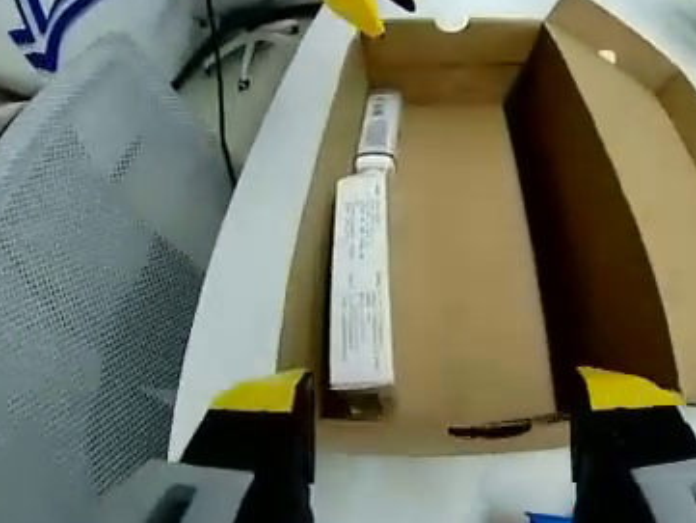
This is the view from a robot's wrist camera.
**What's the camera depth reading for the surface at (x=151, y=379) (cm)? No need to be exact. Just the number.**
28

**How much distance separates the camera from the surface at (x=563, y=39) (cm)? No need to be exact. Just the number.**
24

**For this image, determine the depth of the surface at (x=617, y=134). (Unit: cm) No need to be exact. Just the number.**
19

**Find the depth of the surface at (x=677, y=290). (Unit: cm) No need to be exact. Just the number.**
13

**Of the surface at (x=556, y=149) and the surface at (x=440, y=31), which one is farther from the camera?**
surface at (x=440, y=31)

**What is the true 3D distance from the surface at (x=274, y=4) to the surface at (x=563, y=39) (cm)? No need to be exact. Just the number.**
207

